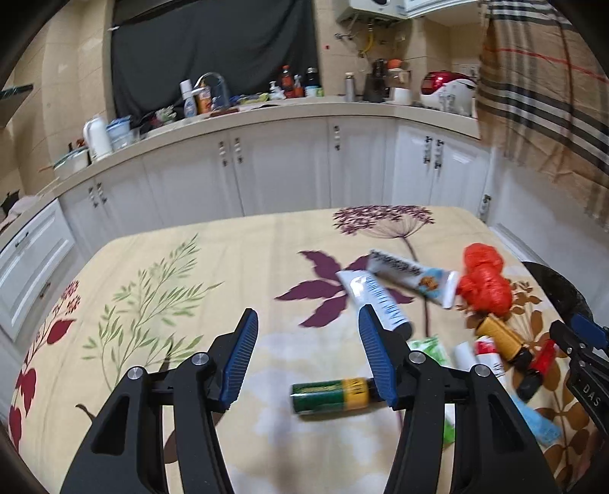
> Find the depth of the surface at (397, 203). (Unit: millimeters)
1155 mm
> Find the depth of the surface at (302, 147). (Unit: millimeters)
963 mm
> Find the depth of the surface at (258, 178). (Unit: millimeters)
1008 mm
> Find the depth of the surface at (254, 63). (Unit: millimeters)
1098 mm
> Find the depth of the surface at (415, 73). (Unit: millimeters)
1002 mm
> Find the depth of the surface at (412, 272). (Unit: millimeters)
215 mm
